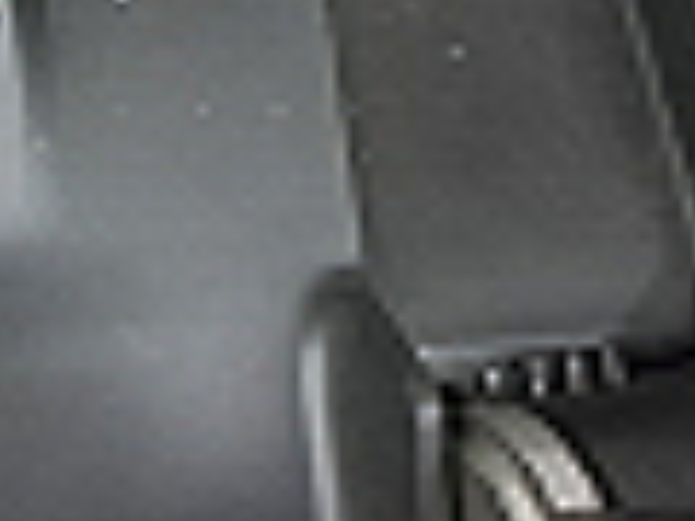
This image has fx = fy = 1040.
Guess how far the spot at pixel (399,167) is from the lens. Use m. 0.496m
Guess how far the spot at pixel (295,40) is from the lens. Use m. 0.450m
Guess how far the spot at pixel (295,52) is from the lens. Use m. 0.449m
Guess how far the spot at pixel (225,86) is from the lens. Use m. 0.434m
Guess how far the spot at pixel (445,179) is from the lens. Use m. 0.503m
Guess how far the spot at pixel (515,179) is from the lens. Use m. 0.517m
